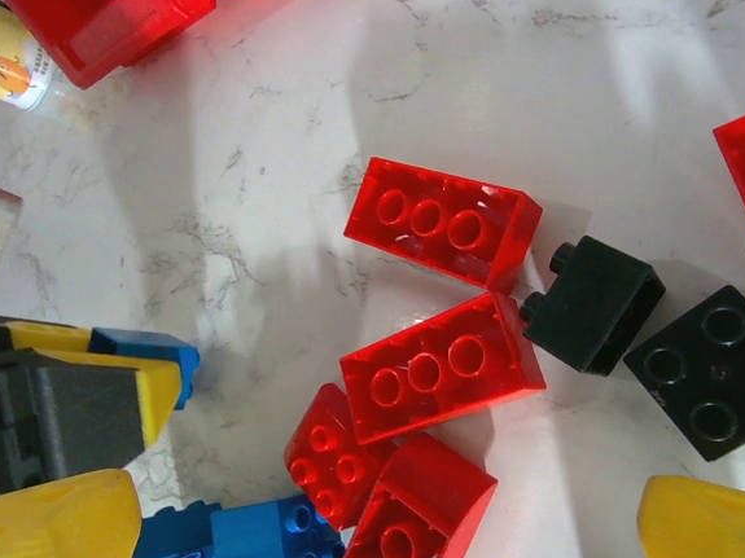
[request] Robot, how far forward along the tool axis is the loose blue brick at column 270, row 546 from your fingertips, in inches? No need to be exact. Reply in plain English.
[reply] Measured along the approach axis, the fingertips are short of the loose blue brick at column 270, row 546 by 2 inches.
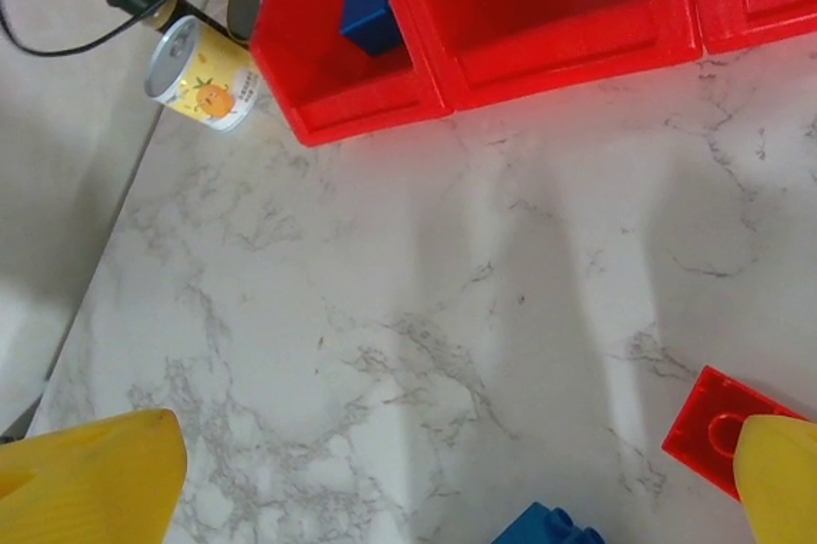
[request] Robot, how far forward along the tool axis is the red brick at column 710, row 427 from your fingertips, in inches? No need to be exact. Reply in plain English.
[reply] Measured along the approach axis, the fingertips are short of the red brick at column 710, row 427 by 3 inches.
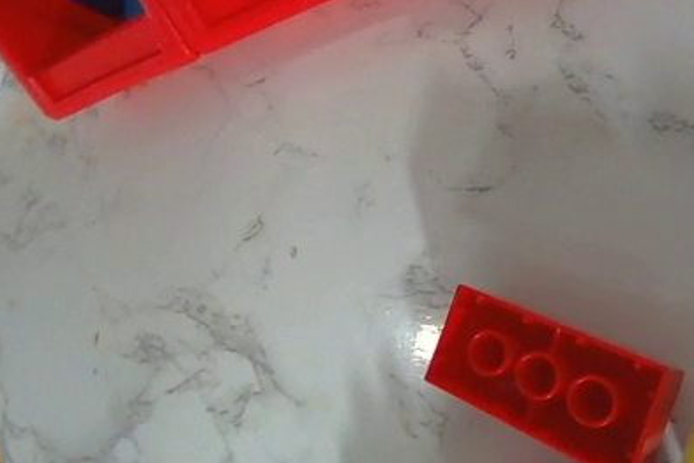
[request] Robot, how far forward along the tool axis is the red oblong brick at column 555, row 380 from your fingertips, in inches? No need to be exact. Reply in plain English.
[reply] Measured along the approach axis, the fingertips are short of the red oblong brick at column 555, row 380 by 3 inches.
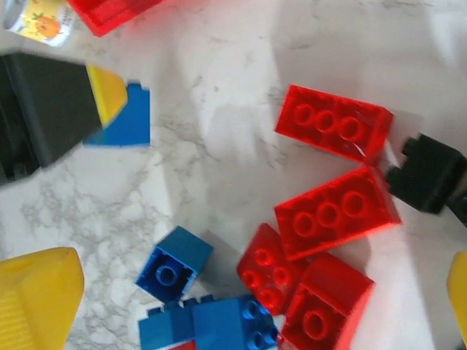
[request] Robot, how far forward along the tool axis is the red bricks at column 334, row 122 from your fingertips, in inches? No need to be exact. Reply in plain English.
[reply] Measured along the approach axis, the fingertips are short of the red bricks at column 334, row 122 by 5 inches.
